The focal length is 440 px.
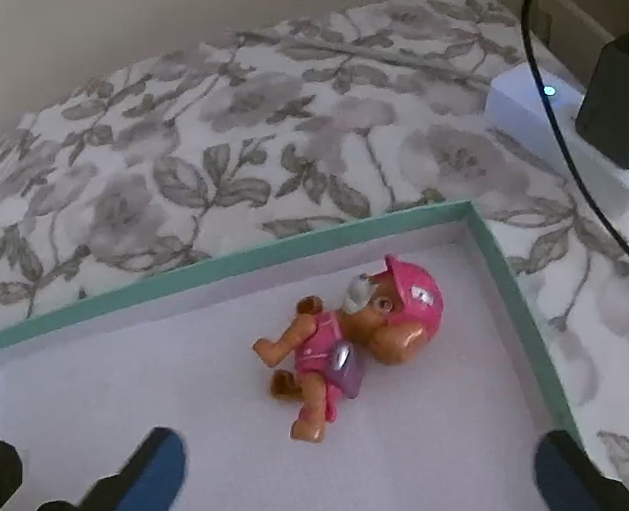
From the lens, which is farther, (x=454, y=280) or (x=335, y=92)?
(x=335, y=92)

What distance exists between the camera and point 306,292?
0.211 meters

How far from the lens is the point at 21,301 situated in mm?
242

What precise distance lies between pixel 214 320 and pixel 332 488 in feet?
0.320

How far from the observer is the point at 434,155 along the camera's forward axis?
25.1cm

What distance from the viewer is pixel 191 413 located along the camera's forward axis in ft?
0.611

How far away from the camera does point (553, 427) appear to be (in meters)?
0.145

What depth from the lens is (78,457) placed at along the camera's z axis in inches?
7.14

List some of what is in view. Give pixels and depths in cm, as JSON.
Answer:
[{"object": "pink-helmeted toy dog", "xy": [354, 334], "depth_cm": 16.7}, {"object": "teal-rimmed white tray", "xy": [219, 261], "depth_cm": 19.6}]

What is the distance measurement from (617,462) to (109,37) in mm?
534

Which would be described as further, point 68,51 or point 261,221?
point 68,51

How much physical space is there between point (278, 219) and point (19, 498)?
0.708ft

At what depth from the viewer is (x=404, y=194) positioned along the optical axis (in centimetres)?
23.9

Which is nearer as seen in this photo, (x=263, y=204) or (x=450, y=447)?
(x=450, y=447)

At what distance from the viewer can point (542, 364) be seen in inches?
5.98

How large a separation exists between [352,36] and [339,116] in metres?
0.114

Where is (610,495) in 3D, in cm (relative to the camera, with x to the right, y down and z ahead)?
(5.8, 4.6, 6.3)

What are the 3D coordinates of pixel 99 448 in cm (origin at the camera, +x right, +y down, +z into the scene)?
(-10.8, 9.1, 18.3)
